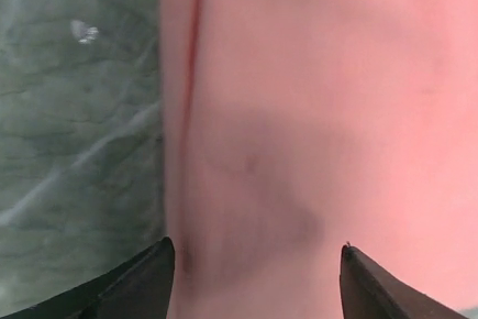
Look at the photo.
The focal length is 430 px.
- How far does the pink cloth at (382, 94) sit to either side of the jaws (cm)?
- 4.7 cm right
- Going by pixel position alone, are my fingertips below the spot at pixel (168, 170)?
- yes
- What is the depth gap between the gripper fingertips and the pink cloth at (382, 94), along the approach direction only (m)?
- approx. 0.056 m
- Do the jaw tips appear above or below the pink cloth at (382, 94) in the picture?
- below
